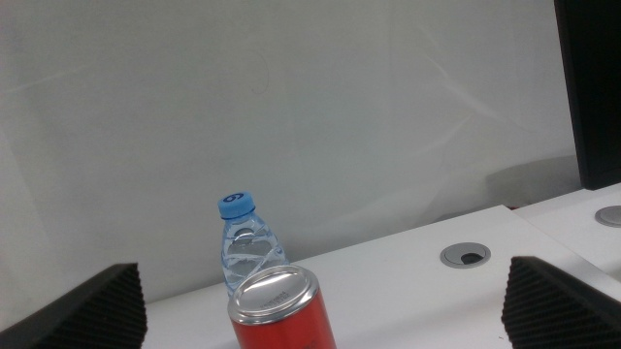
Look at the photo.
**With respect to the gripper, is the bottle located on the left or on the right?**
left

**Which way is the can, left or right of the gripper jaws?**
left

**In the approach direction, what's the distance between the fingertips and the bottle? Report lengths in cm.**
around 25.5 centimeters

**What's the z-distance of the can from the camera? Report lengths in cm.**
around 28.6 centimeters

